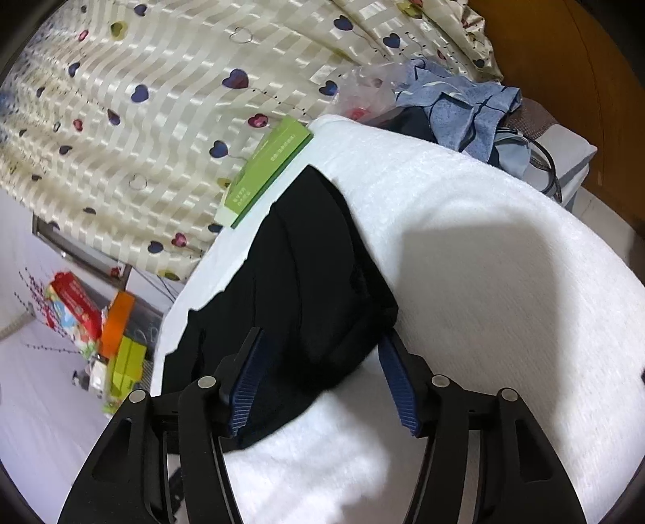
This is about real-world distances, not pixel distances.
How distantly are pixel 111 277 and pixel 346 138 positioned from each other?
3.226 feet

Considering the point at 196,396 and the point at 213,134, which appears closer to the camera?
the point at 196,396

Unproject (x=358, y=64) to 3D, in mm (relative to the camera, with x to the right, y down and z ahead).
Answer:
(90, -482, 428)

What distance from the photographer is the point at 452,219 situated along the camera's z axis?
0.405 feet

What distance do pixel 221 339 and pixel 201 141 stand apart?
484 millimetres

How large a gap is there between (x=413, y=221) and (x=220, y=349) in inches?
8.57

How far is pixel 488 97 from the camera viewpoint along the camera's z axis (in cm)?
29.7

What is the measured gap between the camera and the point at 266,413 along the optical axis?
144 millimetres

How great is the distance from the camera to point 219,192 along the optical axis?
0.611 m

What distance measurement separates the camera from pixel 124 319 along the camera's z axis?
2.170ft

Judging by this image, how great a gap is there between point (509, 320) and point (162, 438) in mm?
138

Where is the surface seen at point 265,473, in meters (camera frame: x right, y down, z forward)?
(-0.040, 0.146, 0.132)

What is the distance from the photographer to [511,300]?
83 mm

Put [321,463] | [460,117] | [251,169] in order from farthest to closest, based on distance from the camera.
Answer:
[251,169], [460,117], [321,463]

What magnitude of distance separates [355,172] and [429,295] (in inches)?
6.11

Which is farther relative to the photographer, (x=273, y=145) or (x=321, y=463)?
(x=273, y=145)

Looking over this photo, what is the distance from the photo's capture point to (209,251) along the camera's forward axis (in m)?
0.547

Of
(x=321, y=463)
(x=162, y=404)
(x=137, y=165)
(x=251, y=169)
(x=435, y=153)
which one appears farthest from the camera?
(x=137, y=165)

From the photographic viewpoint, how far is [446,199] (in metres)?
0.133

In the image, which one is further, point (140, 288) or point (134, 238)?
point (140, 288)

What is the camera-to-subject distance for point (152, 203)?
509 mm

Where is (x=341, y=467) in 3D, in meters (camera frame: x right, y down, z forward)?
(0.011, 0.103, 0.100)

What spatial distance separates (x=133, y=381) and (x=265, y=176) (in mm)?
739
